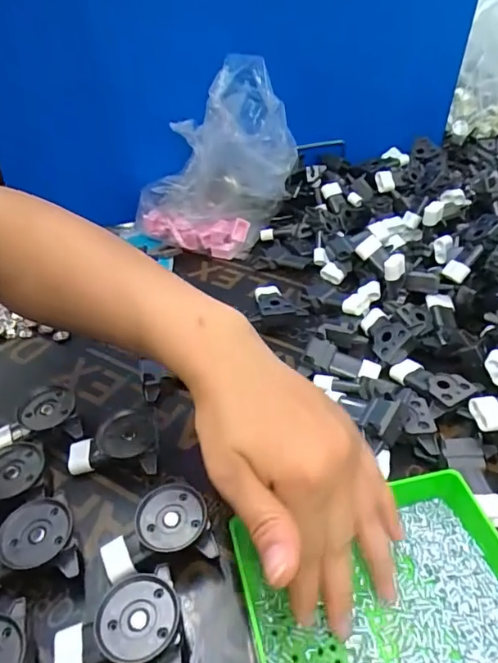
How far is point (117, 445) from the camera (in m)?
0.34
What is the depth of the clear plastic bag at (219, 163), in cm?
55.1
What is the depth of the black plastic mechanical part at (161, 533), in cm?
30.6
